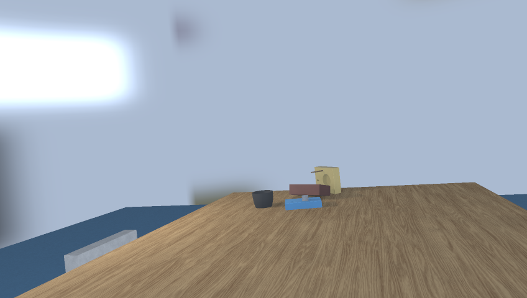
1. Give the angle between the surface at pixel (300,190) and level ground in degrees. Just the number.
77
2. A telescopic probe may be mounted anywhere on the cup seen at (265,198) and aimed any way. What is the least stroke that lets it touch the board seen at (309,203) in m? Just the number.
0.040
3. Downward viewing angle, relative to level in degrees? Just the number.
2
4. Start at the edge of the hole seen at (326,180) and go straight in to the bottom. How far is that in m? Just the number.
0.014
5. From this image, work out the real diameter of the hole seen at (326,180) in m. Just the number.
0.045
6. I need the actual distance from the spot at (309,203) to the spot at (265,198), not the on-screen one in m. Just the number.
0.140
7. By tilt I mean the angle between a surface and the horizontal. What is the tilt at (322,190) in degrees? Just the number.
90
